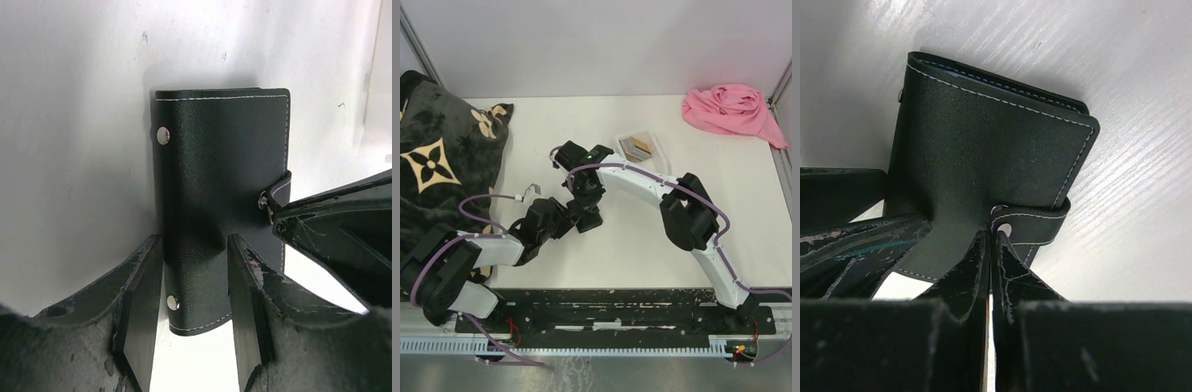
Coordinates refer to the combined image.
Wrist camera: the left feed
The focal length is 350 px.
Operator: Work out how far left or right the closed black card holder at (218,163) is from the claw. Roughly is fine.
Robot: 0.01 meters to the right
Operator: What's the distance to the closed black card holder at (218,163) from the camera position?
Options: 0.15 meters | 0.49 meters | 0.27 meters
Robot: 0.15 meters
